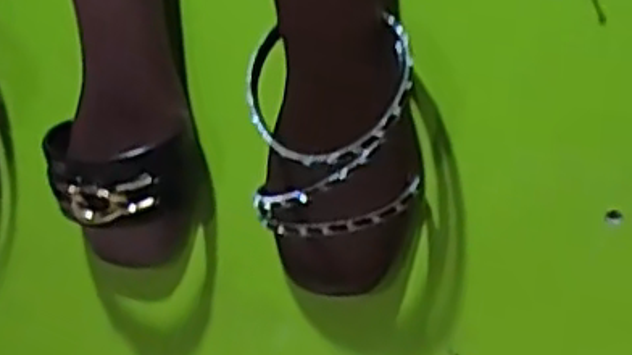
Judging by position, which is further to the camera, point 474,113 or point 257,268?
point 257,268

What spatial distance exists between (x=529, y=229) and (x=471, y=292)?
5.4 centimetres

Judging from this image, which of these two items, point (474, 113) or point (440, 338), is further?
point (440, 338)

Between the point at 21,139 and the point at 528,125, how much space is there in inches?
13.41

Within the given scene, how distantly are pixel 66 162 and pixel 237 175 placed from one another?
110mm

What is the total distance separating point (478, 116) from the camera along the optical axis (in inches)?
19.68

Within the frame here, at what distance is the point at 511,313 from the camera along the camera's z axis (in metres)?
0.529

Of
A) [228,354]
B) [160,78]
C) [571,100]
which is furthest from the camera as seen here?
[228,354]

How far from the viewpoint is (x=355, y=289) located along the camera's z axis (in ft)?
1.813

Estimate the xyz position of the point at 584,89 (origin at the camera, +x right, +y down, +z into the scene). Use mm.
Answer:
(141, -46, 477)

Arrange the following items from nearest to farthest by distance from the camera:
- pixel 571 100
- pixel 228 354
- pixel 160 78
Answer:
1. pixel 571 100
2. pixel 160 78
3. pixel 228 354

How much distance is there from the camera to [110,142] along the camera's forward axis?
0.551 m

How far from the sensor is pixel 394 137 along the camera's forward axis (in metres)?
0.509

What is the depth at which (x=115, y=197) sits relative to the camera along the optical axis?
53.4cm

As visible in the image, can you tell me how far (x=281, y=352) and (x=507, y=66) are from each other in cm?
24.8

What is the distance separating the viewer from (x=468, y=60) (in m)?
0.494

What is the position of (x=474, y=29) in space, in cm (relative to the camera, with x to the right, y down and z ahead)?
(8.6, -8.0, 48.9)

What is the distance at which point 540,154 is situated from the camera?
0.494m

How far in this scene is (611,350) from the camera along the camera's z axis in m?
0.519

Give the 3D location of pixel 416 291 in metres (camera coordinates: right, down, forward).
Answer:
(0.061, 0.069, 0.547)

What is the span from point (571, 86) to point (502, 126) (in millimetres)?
42

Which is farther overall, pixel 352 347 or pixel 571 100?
pixel 352 347

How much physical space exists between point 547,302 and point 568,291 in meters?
0.014
